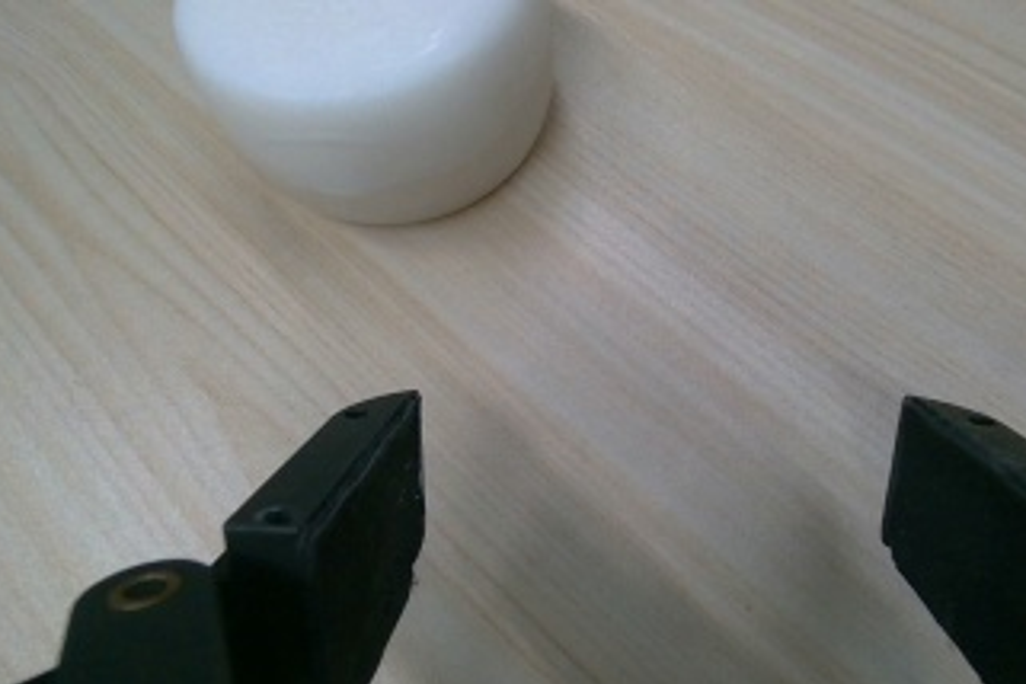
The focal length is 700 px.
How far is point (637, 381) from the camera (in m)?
0.128
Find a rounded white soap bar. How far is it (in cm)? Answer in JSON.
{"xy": [378, 97], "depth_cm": 11.0}
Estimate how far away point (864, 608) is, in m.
0.114
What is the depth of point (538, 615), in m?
0.116
